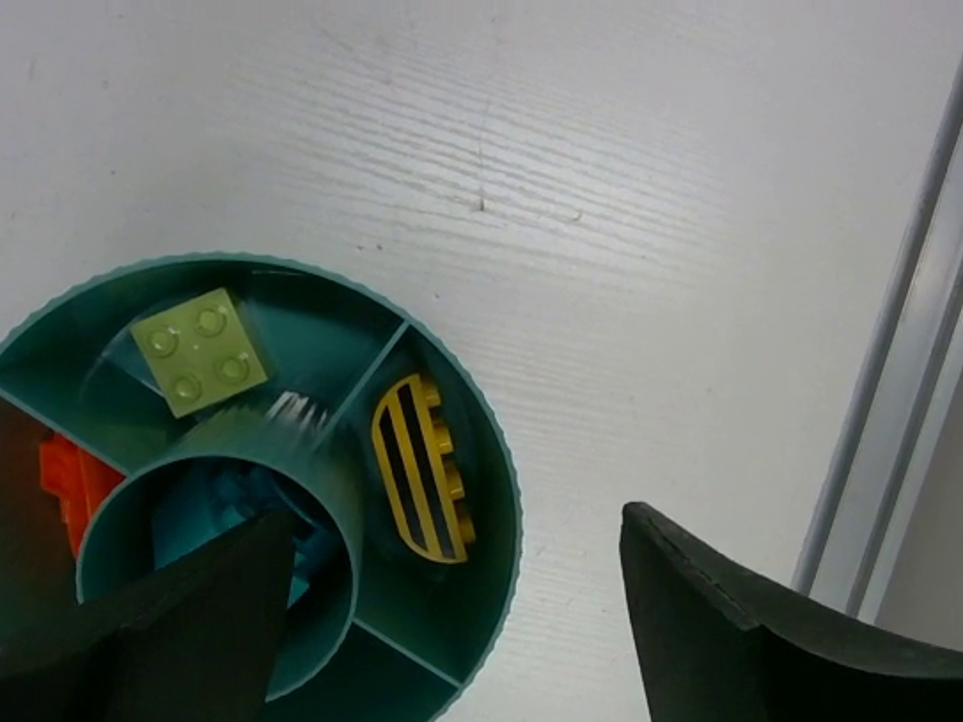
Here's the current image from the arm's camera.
Quick check: is the hand left or right of the round teal bowl at <396, 628> in the frame?
Right
To reach the round teal bowl at <396, 628>, which way would the pale green lego at <199, 353> need to slide across the image, right or left?
Right
Along the gripper's pointing axis, does a displacement of 0.061 meters bring the fingertips beyond the plane level with the pale green lego at <199, 353>?
No
Relative to the photo, should the round teal bowl at <396, 628> be pushed down or up so it arrives at the pale green lego at <199, 353>?
Up
